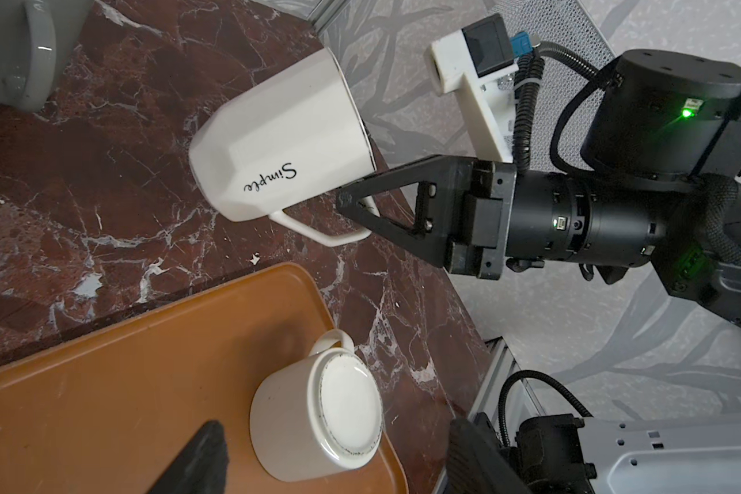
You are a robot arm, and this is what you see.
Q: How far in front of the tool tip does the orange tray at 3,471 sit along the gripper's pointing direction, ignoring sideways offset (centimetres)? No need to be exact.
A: around 7 cm
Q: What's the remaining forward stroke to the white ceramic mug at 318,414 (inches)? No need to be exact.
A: around 5 in
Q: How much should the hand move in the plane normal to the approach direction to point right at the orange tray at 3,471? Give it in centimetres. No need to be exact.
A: 18 cm to the left, 12 cm down
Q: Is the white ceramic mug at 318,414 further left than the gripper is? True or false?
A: true
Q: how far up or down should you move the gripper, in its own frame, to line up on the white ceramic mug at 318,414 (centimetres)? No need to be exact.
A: 15 cm down
